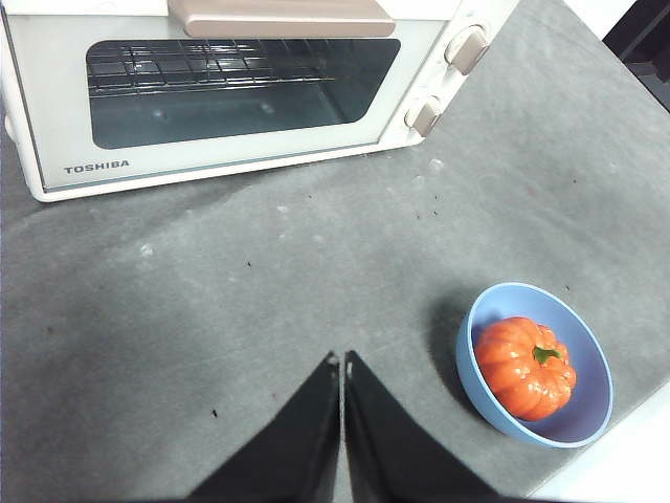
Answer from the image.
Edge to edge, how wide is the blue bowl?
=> approximately 132 mm
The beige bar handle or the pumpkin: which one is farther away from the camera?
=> the pumpkin
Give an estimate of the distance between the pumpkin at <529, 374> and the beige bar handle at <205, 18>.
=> approximately 327 mm
